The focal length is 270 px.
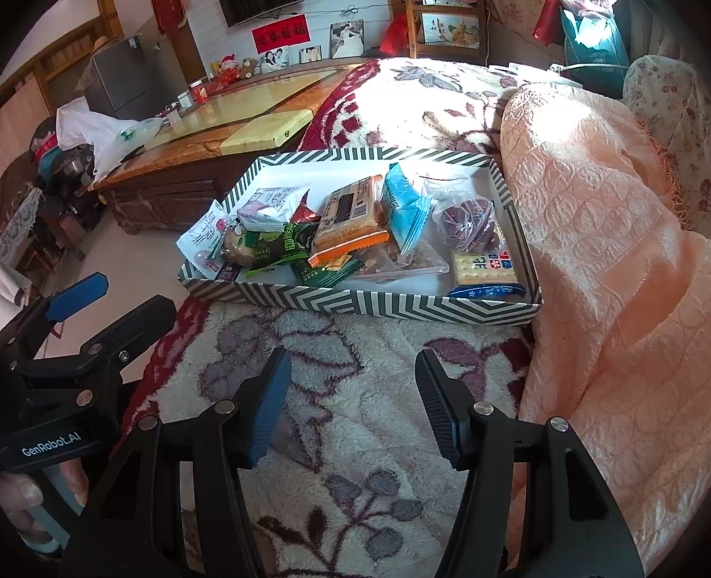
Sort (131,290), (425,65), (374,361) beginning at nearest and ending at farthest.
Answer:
(374,361), (425,65), (131,290)

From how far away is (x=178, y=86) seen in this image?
68.74 inches

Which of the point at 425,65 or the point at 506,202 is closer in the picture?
the point at 506,202

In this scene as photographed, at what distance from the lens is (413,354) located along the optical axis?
0.20m

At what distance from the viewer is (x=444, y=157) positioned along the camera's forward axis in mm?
303

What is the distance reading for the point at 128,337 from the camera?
0.08m

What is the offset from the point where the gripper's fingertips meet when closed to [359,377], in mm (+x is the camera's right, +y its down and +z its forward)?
(4, 27, 65)

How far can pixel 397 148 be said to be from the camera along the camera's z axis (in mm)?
310

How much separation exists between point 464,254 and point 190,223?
95.9 cm

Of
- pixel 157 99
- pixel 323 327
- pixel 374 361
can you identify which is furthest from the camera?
pixel 157 99

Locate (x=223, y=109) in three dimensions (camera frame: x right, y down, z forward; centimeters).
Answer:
(-48.0, -67.6, 77.3)

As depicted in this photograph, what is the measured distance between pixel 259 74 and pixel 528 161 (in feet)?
7.15

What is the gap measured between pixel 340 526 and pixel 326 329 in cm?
15.5

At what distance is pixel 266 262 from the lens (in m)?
0.23

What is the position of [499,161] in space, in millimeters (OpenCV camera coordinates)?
(188, -165, 285)

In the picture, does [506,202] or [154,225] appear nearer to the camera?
[506,202]

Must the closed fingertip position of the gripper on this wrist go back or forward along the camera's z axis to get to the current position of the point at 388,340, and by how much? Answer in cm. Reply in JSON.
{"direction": "forward", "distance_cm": 8.0}

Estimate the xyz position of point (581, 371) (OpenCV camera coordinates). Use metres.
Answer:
(0.172, 0.061, 0.146)

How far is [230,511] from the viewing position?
0.130 ft

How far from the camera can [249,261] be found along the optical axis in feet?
0.83

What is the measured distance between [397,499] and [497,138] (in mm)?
406

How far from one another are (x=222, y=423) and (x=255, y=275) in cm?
21.0

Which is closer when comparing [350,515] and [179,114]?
[350,515]

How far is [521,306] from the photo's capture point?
171 millimetres

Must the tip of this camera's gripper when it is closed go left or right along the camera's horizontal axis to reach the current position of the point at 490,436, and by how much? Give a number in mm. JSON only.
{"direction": "right", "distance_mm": 37}

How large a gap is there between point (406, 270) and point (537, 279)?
0.11 metres

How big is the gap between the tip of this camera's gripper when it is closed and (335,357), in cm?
7.8
